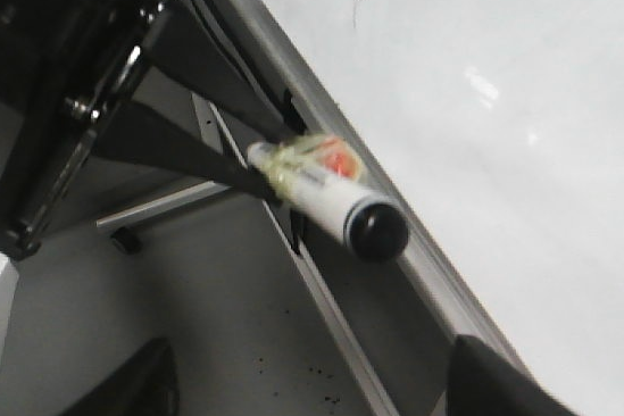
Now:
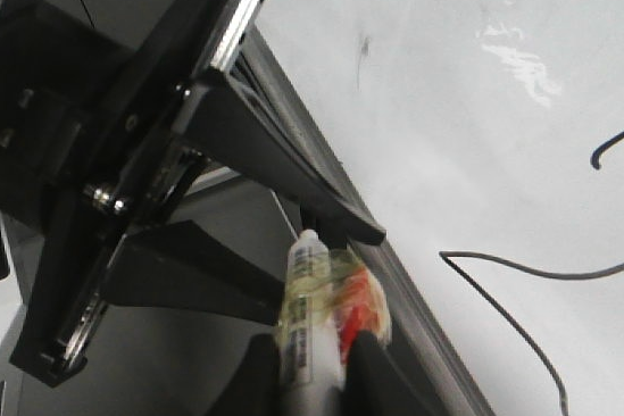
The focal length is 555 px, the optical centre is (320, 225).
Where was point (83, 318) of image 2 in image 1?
moved
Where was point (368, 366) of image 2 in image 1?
on the gripper
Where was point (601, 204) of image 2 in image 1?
[600, 99]
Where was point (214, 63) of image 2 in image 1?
moved
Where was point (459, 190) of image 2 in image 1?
[458, 110]
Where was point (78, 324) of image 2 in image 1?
moved
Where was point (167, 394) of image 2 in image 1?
hidden
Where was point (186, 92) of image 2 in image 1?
moved
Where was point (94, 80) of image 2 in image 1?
moved
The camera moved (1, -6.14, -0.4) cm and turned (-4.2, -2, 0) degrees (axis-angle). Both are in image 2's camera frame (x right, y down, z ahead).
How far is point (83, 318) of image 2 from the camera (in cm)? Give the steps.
Same point in image 1: it moved, so can't triangulate
Estimated depth ≈ 17.8 cm
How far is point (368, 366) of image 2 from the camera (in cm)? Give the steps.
Same point in image 1: it moves with the camera, so can't triangulate
Estimated depth ≈ 9.7 cm
